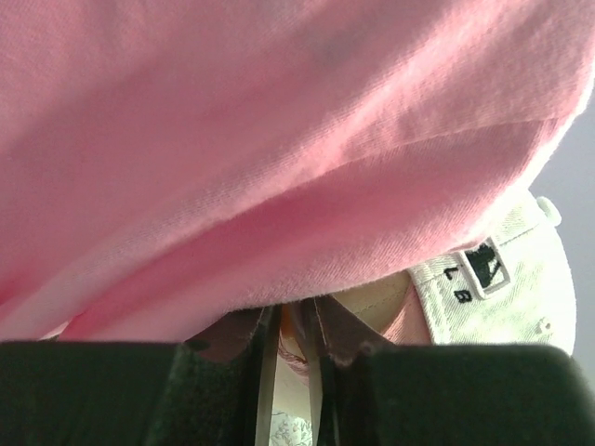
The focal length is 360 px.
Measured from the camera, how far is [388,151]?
86mm

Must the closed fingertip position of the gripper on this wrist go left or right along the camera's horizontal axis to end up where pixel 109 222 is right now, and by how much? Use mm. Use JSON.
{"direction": "left", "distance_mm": 53}

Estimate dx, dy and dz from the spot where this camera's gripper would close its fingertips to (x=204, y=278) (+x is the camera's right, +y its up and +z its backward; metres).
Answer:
(-0.022, 0.005, 0.052)

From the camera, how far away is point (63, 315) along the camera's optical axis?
113mm

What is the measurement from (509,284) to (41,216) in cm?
15.6

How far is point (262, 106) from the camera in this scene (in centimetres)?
8.0

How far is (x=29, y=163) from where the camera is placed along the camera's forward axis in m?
0.106

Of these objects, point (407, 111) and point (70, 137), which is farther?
point (70, 137)

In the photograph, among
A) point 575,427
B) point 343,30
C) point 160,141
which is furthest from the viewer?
point 160,141

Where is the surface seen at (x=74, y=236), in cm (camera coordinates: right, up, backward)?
(-7.0, -0.3, -11.1)

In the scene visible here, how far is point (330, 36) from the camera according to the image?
71 millimetres

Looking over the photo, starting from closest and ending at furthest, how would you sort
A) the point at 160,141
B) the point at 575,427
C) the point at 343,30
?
the point at 575,427
the point at 343,30
the point at 160,141

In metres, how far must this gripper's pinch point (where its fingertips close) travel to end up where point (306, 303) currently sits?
0.045

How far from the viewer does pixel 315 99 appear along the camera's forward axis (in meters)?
0.076

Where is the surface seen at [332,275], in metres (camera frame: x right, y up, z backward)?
(0.008, -0.011, -0.087)

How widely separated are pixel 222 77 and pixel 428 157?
0.051m

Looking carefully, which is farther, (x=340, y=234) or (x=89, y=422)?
(x=340, y=234)

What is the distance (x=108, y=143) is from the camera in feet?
0.327

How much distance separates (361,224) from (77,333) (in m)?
0.096

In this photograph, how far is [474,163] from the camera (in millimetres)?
82

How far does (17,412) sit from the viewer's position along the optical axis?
0.099 feet

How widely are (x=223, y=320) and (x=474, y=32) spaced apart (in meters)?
0.084

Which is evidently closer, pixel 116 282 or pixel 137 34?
pixel 137 34

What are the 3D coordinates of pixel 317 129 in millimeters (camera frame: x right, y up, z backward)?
(4, 21, -78)

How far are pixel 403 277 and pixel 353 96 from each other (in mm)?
72

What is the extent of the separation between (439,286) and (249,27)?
96 millimetres
